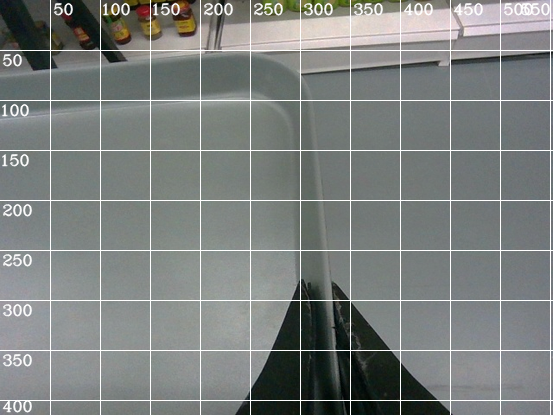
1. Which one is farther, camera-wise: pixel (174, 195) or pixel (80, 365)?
Seen from the camera, of pixel (174, 195) and pixel (80, 365) the further one is pixel (174, 195).
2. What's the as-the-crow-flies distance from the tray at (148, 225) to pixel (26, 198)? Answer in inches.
From the tray at (148, 225) to pixel (26, 198) it is 2.1 inches.
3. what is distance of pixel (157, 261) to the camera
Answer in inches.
Pixel (157, 261) has a depth from the camera of 4.5 inches.
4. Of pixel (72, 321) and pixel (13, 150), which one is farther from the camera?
Comparing how far pixel (13, 150) and pixel (72, 321) are from the camera, the farther is pixel (13, 150).
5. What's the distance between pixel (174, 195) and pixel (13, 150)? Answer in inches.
The direct distance between pixel (174, 195) and pixel (13, 150) works out to 3.0 inches.
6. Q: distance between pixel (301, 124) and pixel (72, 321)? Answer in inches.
Going straight from pixel (301, 124) to pixel (72, 321) covers 4.0 inches.
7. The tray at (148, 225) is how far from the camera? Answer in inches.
Along the camera's viewing axis, the tray at (148, 225) is 4.8 inches out.
